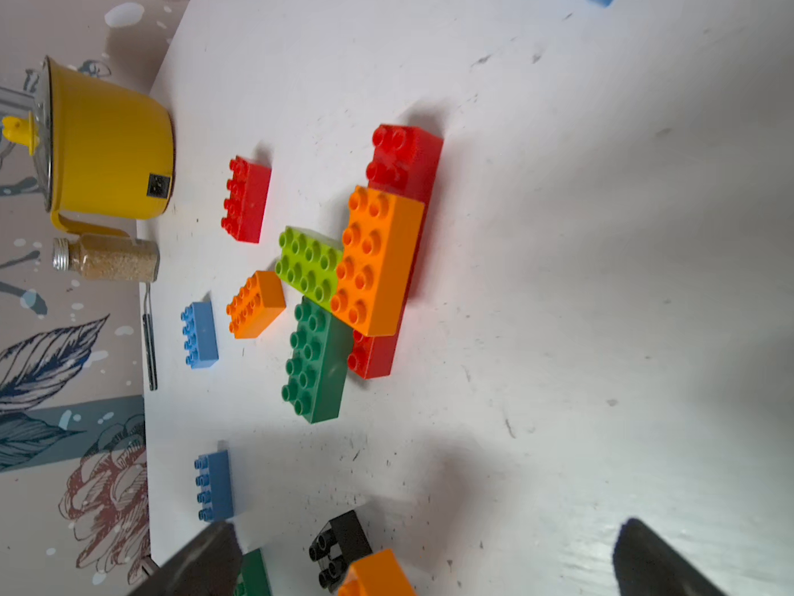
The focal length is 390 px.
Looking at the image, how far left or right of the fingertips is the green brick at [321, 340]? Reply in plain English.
Should be 60 mm to the left.

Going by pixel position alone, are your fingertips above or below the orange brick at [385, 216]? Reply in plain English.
The fingertips appear below the orange brick at [385, 216] in the picture.

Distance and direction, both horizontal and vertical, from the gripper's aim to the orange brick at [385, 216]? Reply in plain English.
20 mm to the left and 49 mm up, then it's aligned.

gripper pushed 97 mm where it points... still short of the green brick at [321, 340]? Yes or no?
yes

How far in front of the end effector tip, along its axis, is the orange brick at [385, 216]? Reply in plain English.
114 mm along the approach axis.

